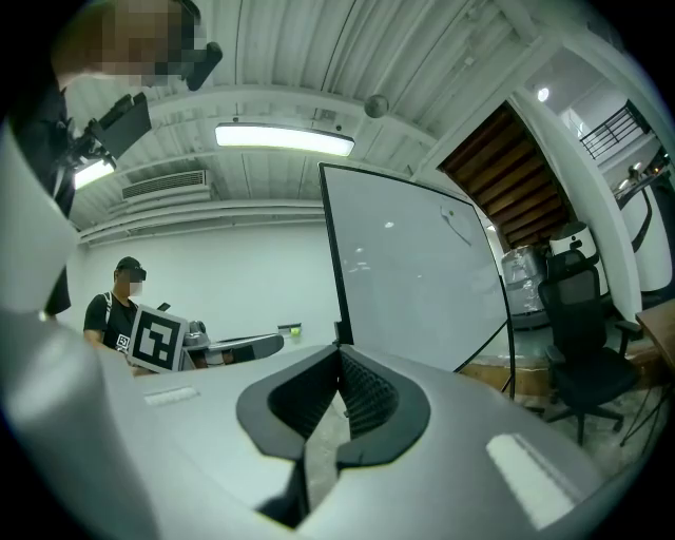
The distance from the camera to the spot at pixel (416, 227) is 62.6 centimetres.
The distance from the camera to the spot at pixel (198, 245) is 192.8 centimetres.
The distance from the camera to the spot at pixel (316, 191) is 227.5 centimetres.
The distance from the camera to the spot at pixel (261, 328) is 191.7 centimetres.
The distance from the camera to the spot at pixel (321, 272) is 239.5 centimetres.
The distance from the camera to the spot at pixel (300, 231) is 248.0 centimetres.
